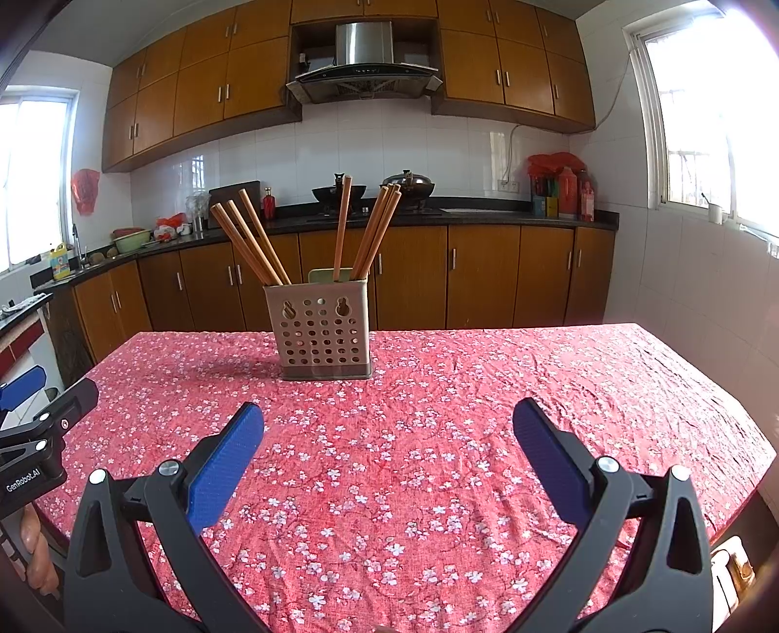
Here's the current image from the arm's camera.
<question>Do you think the perforated plastic utensil holder @ [320, 322] is narrow enough for the gripper fingers if they open to 20 cm? Write 1 for yes and 0 for no.</question>
<answer>1</answer>
<question>Going from the perforated plastic utensil holder @ [320, 322] to the stick @ [280, 269], what are the camera-frame left/right, up/down and forward/back distances? (Unit: centimeters) Use signs: + is right and down and forward.</question>
<answer>[-4.6, -6.5, -3.0]</answer>
<question>Would getting the red cloth @ [390, 499] to the perforated plastic utensil holder @ [320, 322] involve moving it closer to the camera or farther from the camera?</question>
<answer>farther</answer>
<question>To reach the red cloth @ [390, 499], which vertical direction in the picture must the perforated plastic utensil holder @ [320, 322] travel?</question>
<answer>down</answer>
